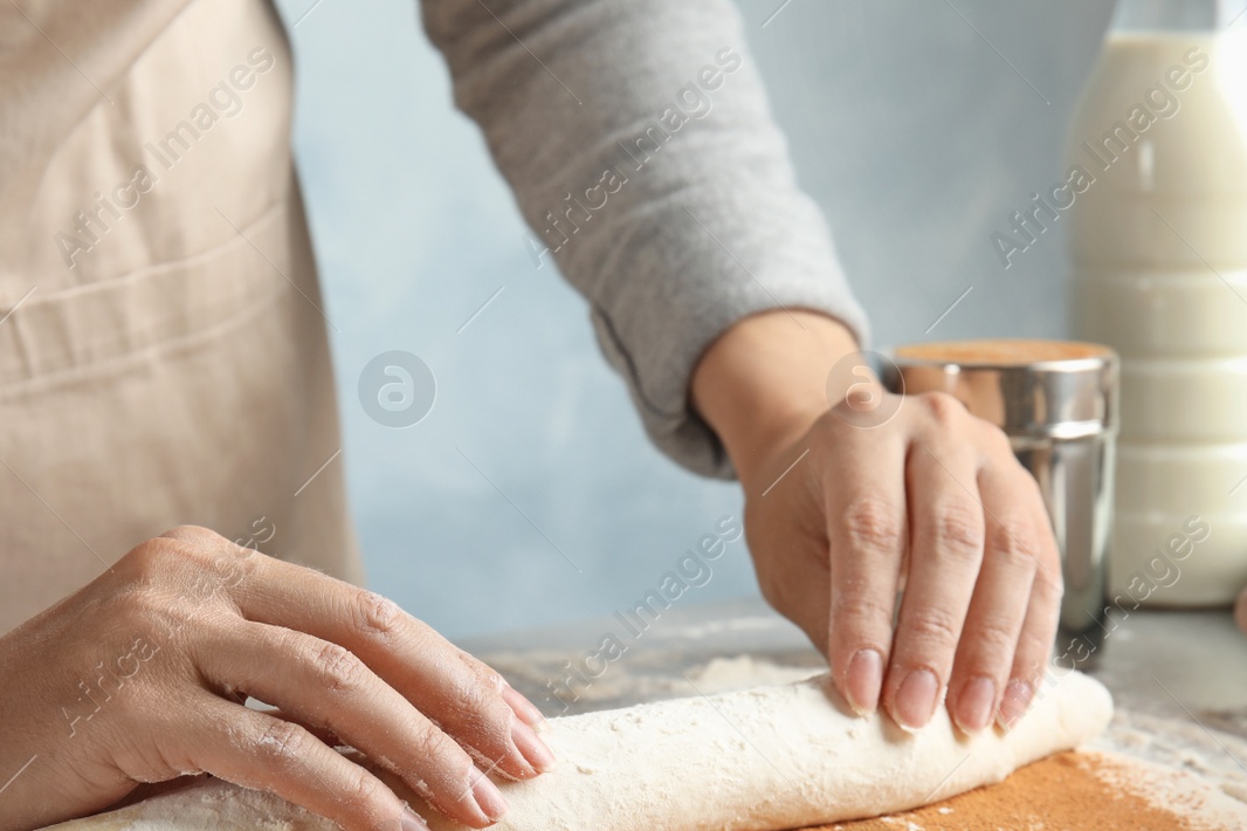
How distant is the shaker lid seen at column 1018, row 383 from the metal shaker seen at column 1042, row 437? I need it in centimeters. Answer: approx. 1.9 centimeters
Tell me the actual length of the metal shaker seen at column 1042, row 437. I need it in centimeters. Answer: approx. 9.5 centimeters
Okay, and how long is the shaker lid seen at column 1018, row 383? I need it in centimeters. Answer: approx. 7.1 centimeters
